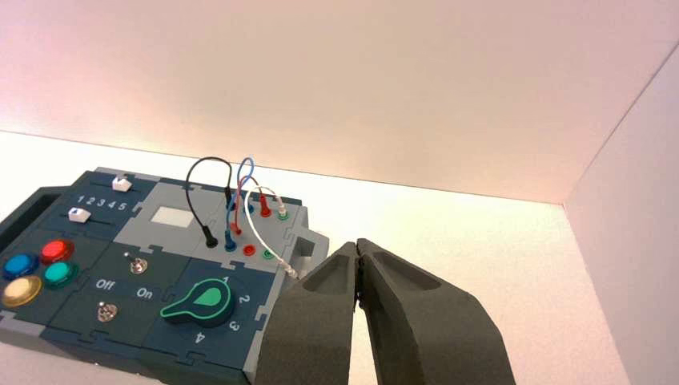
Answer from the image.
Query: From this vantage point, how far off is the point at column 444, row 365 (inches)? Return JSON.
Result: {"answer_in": 2.7}
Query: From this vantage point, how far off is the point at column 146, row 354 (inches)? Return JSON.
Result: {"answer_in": 12.2}
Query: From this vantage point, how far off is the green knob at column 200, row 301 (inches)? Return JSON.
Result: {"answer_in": 12.7}
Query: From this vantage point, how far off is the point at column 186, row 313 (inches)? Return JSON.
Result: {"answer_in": 12.4}
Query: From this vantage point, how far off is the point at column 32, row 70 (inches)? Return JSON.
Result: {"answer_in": 21.3}
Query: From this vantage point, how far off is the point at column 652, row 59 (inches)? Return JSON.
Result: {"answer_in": 15.6}
